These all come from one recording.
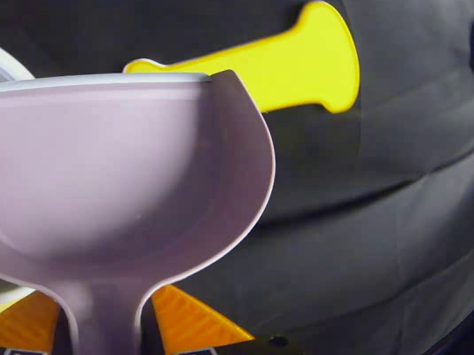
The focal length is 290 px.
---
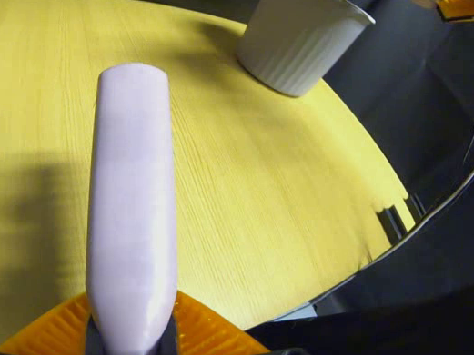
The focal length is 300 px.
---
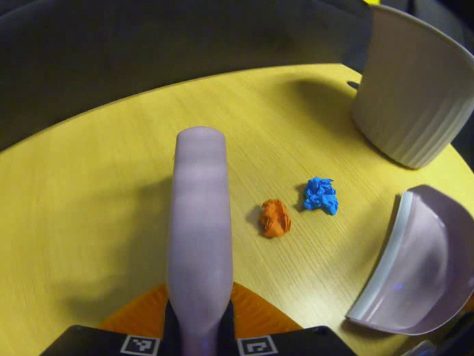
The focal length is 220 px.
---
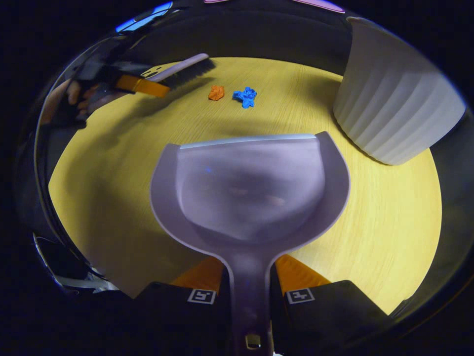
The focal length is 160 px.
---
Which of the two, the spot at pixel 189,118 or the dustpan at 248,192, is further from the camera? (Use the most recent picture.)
The spot at pixel 189,118.
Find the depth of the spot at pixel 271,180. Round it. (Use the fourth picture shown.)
18 cm.
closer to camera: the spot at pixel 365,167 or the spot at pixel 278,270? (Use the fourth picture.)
The spot at pixel 278,270.
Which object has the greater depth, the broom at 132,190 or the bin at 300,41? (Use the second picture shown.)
The bin.
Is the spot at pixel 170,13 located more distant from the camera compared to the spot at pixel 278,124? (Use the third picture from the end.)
Yes.
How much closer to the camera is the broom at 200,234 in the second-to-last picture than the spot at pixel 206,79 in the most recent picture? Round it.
22 cm.
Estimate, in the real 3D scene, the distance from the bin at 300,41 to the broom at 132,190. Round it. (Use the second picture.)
47 cm.
